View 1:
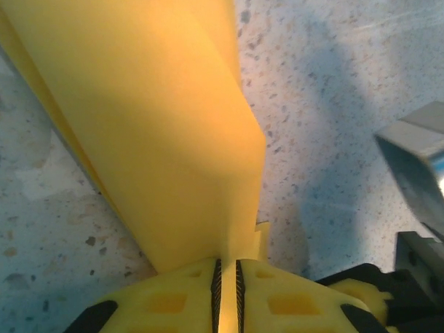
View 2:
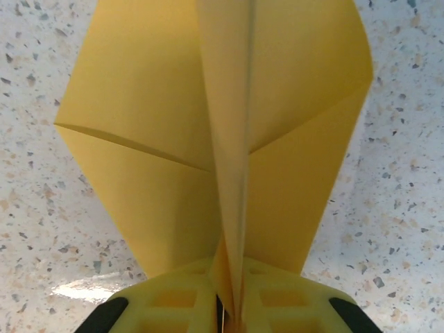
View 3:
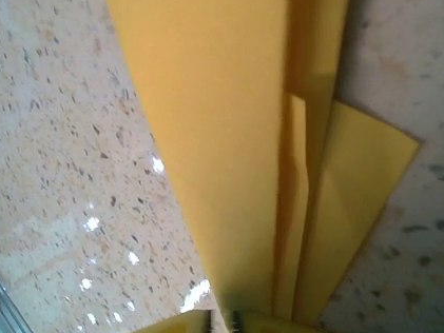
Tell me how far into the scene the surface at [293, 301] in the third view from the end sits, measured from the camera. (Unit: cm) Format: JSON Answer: {"answer_cm": 6.6}
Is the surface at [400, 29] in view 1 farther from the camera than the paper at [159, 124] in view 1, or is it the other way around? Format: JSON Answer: {"answer": "surface at [400, 29] in view 1"}
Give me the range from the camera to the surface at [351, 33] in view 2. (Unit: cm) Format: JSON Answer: {"answer_cm": 8.5}
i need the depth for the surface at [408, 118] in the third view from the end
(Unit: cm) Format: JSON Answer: {"answer_cm": 9.5}
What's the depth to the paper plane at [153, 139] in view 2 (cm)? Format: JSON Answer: {"answer_cm": 8.3}
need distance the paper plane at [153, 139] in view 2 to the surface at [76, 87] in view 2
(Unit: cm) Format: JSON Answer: {"answer_cm": 2.8}
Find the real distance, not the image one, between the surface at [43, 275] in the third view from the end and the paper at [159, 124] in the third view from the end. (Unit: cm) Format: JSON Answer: {"answer_cm": 4.6}
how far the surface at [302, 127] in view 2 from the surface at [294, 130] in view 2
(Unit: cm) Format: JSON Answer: {"answer_cm": 0.3}
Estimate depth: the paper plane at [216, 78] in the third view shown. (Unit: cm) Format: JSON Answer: {"answer_cm": 7.1}
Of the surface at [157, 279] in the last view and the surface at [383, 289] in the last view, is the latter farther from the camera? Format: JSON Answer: {"answer": false}
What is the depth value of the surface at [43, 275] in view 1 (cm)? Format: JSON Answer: {"answer_cm": 6.8}
